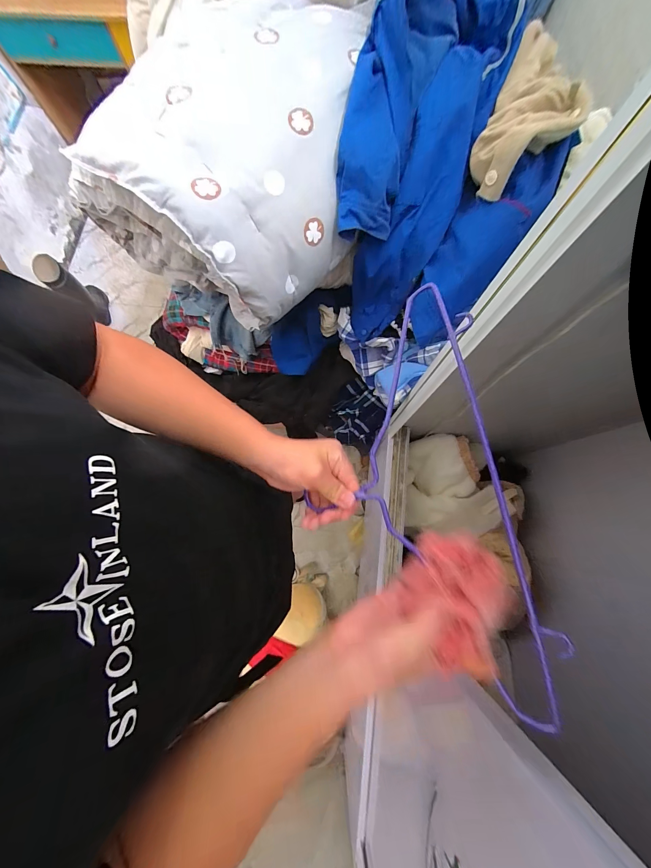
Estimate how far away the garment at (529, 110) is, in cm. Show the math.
Edges: (553, 38), (481, 199)
Physical size ~ 33.4 cm
Size in pixels = sqrt((553 - 481)**2 + (199 - 38)**2) = 176 px
Focal length ~ 300 px
Depth = focal length * physical size / size in pixels = 300 * 33.4 / 176 = 56.9 cm
